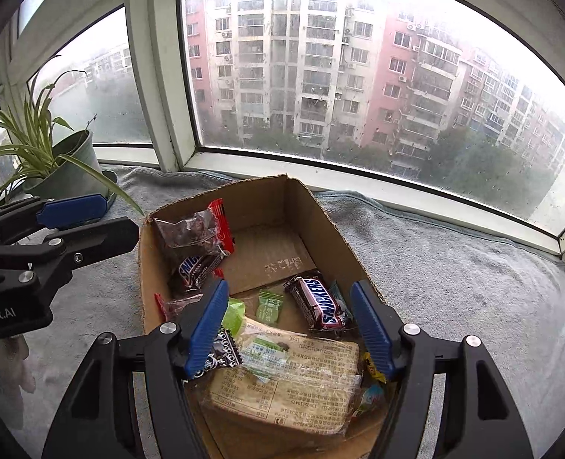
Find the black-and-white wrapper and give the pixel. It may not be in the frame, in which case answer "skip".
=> (225, 352)
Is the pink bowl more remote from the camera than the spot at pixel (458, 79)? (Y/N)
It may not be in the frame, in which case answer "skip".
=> skip
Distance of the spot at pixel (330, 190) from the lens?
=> 30.0 cm.
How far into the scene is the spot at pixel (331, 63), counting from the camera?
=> 21.3 cm.
